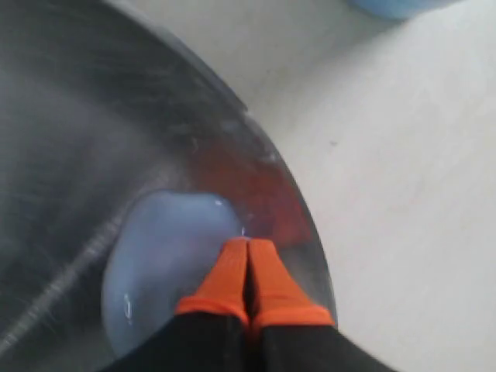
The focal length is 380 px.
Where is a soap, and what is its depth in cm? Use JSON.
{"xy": [174, 232], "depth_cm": 11.9}
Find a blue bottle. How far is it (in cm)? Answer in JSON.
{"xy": [401, 12], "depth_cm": 14.0}
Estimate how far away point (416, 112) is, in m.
0.17
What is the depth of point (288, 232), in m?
0.14
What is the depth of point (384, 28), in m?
0.16
